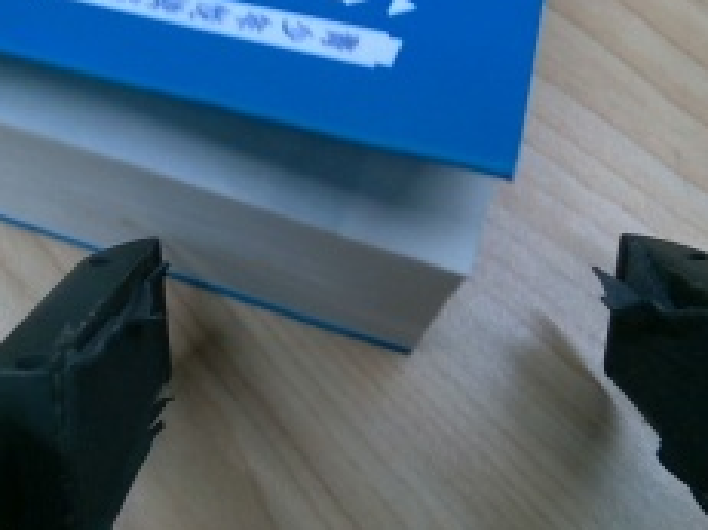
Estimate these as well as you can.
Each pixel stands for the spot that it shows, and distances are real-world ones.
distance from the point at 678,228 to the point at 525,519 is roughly 2.4 inches
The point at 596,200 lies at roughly 4.9 inches from the camera.
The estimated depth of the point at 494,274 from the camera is 4.6 inches.
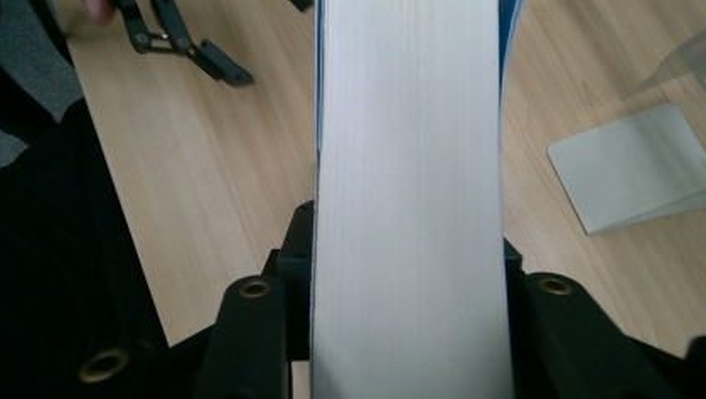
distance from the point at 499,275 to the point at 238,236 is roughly 10.1 inches
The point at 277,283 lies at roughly 2.9 inches from the camera.
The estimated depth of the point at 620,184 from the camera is 12.4 inches.
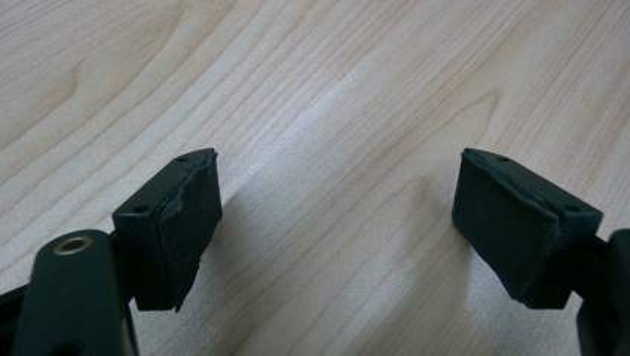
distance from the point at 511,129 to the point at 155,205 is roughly 4.7 inches
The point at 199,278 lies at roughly 3.8 inches from the camera.
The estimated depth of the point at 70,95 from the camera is 4.8 inches.
